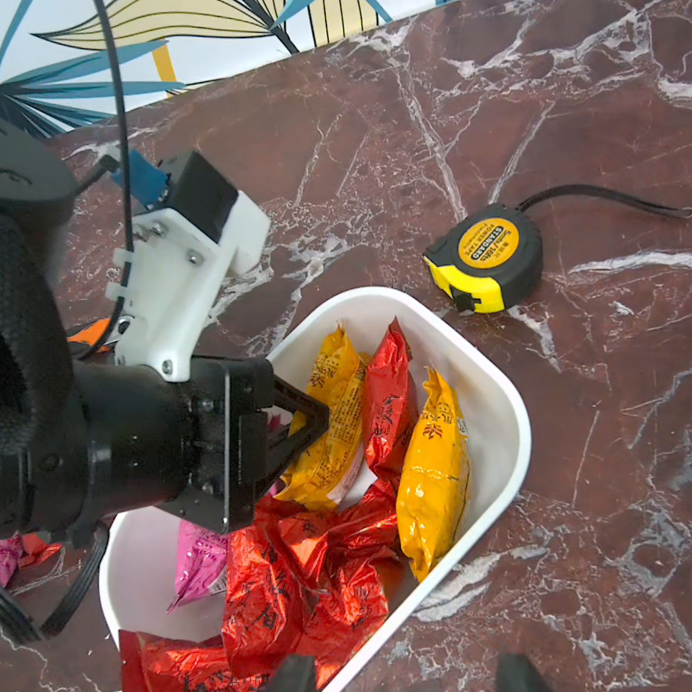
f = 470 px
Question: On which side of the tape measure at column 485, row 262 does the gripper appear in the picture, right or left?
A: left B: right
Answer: A: left

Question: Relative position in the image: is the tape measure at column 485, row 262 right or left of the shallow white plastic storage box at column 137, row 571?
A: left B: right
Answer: B: right

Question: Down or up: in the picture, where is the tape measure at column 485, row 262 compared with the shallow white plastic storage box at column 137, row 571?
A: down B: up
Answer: B: up

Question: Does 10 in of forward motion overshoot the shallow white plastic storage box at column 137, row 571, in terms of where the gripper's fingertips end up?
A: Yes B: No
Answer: A: Yes

